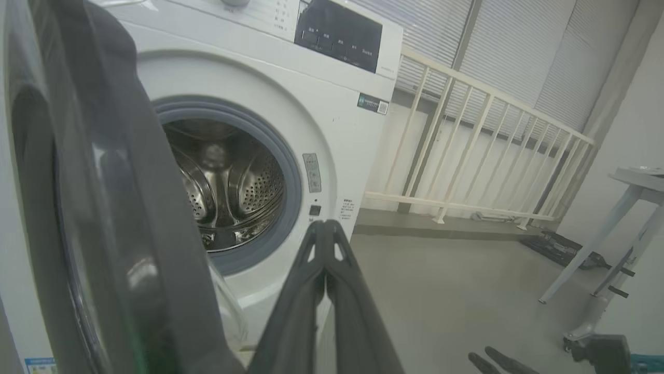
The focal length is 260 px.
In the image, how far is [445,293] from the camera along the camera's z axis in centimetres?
121.1

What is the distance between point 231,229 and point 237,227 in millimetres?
10

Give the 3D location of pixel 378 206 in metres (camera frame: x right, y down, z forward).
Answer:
(0.308, 0.164, 1.659)

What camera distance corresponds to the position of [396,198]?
66.38 inches

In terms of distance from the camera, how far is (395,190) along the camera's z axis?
166.5 cm

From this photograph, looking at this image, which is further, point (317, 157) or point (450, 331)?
point (450, 331)

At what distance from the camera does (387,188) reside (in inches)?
63.96

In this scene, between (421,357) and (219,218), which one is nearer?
(219,218)

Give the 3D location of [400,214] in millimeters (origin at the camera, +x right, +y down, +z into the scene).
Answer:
(471, 225, 1737)

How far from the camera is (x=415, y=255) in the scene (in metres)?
1.541

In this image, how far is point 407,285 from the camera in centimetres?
122.2

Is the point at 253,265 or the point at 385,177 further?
the point at 385,177

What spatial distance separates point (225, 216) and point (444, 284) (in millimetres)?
1223

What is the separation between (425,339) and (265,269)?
74.3 cm

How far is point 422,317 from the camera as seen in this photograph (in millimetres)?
1022

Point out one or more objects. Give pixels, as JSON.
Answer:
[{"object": "white railing", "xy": [466, 134]}]

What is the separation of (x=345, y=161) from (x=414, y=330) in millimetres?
820

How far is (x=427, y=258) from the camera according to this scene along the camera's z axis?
152.9cm
